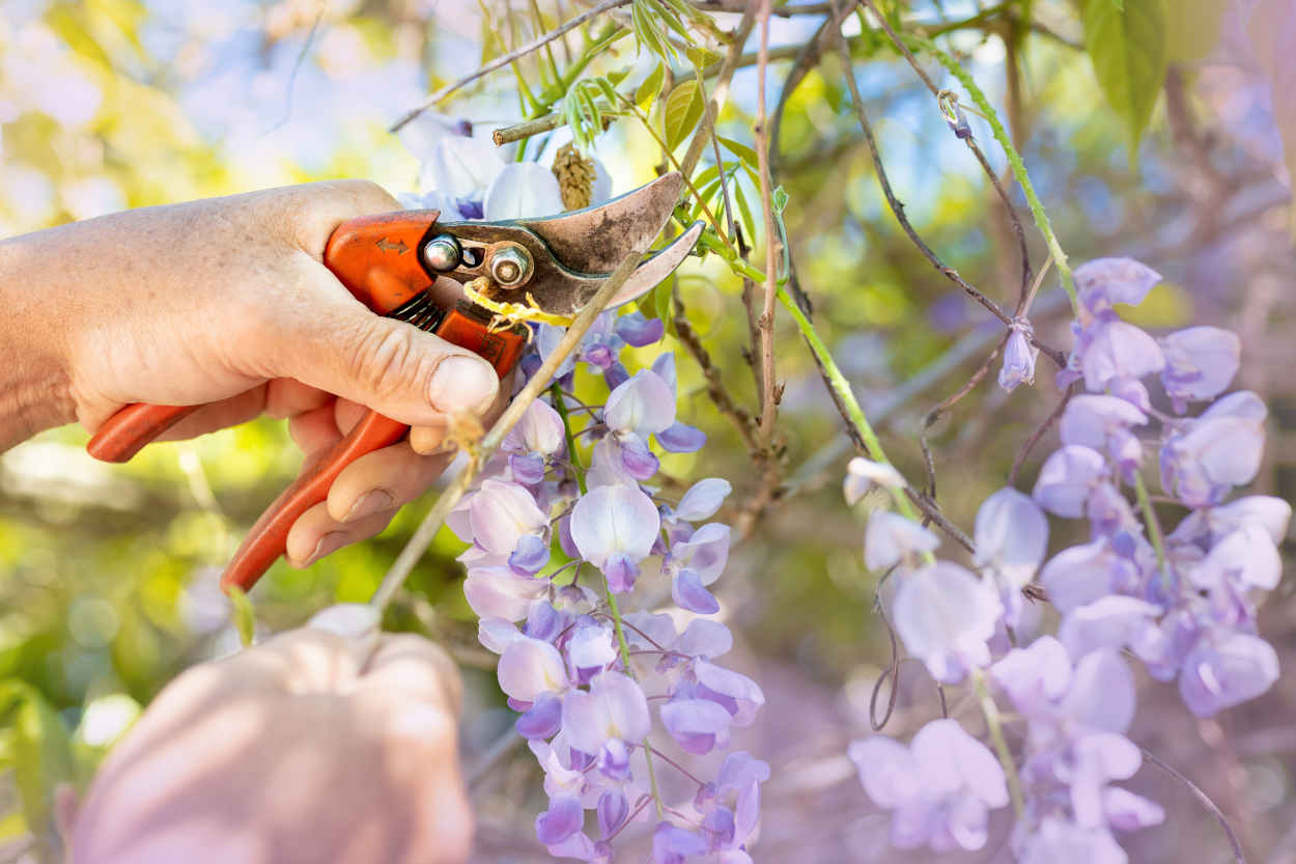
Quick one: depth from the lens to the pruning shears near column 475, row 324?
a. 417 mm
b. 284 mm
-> a
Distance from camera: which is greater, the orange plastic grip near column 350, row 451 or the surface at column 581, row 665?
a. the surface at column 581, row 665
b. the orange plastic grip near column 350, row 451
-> b
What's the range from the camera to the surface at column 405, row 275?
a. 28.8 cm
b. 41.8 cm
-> b
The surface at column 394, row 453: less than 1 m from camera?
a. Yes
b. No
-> a
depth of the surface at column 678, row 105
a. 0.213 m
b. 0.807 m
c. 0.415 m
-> c
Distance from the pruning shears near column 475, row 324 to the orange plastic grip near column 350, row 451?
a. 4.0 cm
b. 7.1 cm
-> b
